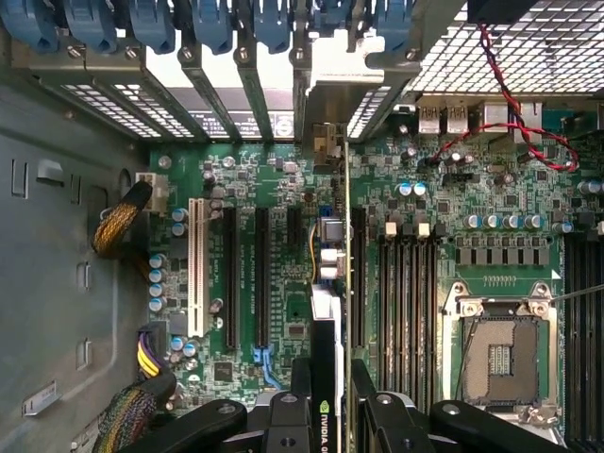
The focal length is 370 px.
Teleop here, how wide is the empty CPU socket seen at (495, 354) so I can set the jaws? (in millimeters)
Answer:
About 49 millimeters
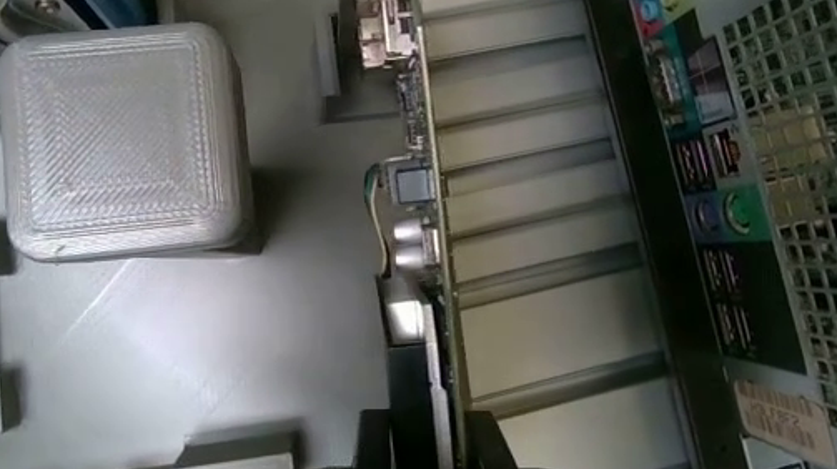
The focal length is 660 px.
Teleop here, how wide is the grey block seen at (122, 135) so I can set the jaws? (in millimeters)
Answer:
About 29 millimeters
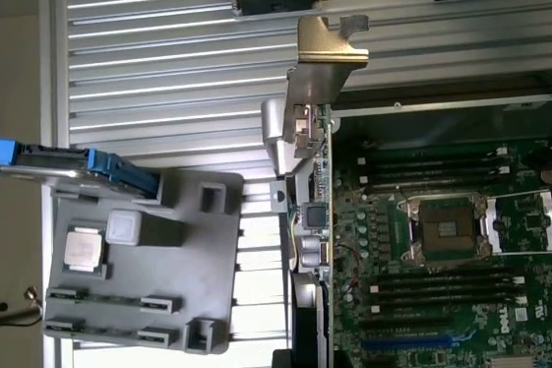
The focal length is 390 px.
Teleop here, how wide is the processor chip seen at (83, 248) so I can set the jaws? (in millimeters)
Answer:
About 47 millimeters
